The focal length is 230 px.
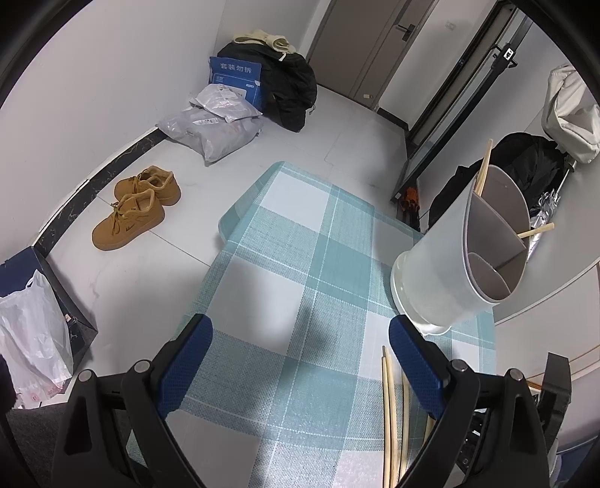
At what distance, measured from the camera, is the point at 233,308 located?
18.5 cm

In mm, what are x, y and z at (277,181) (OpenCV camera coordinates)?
(-28, -95, 283)

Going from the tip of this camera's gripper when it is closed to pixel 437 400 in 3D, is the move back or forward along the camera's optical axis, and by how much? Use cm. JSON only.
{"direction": "back", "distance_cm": 7.3}

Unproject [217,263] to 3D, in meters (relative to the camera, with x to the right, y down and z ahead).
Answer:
(-0.074, 0.007, 0.200)

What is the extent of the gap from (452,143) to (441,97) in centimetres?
103.3

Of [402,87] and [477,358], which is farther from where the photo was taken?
[402,87]

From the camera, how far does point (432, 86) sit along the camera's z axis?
1477mm

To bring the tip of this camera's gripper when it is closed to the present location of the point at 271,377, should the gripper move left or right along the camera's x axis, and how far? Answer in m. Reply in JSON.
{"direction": "left", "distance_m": 0.023}

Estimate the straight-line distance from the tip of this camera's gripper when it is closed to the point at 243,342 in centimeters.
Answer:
7.1

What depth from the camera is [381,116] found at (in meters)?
1.936

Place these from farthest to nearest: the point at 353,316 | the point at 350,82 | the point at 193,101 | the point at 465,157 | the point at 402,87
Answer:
the point at 350,82
the point at 402,87
the point at 193,101
the point at 465,157
the point at 353,316

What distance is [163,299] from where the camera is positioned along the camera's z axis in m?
0.539

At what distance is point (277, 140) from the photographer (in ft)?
3.508

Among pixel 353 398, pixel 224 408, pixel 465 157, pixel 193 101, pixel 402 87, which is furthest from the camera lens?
pixel 402 87

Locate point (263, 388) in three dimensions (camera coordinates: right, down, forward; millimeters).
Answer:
(-29, 104, 159)

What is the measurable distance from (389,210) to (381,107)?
159.3 centimetres

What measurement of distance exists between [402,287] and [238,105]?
1.041 m

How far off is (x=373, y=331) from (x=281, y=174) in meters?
0.221

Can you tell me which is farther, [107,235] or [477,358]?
[107,235]

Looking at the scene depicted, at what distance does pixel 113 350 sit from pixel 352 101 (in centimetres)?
253.0

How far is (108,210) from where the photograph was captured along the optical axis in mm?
589

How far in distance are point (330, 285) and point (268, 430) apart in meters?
0.149

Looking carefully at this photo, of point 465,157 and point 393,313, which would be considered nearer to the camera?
point 393,313

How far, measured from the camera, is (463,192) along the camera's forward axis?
0.171 metres

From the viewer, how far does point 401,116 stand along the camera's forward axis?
188.6cm

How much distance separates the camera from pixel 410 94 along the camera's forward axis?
65.01 inches

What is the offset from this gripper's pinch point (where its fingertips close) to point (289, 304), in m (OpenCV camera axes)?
(-0.009, 0.009, 0.075)
